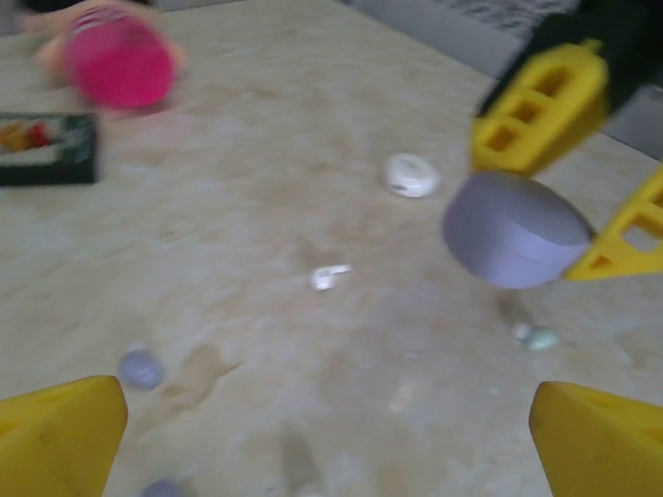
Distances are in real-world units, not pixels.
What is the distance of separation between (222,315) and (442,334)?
14.5 cm

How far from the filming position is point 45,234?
10.44 inches

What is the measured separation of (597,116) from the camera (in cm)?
14.7

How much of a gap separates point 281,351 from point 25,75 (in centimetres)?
36.6

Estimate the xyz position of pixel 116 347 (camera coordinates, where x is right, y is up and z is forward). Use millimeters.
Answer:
(-116, -53, 225)

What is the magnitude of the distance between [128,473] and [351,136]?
33.9cm

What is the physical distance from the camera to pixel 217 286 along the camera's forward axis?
0.264 metres

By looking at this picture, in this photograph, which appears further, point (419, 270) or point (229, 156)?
point (229, 156)

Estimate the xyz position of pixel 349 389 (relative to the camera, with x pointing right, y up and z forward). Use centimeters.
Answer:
(1.4, -8.0, 23.5)

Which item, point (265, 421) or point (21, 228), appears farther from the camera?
point (21, 228)

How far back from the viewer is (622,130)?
599 millimetres

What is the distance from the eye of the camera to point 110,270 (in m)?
0.257

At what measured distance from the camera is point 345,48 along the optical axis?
1.853 ft

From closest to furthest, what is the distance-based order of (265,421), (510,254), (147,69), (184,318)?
1. (510,254)
2. (265,421)
3. (184,318)
4. (147,69)

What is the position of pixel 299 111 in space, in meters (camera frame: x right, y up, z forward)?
(-0.026, 0.148, 0.429)

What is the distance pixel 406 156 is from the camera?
1.215 ft

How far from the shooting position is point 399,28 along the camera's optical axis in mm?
743

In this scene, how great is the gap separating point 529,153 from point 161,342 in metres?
0.207

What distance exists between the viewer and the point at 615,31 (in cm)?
12.0

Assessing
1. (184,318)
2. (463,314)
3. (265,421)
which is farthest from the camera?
(463,314)

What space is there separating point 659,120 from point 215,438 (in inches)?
27.44

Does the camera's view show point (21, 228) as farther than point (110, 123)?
No

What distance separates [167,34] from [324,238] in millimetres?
362
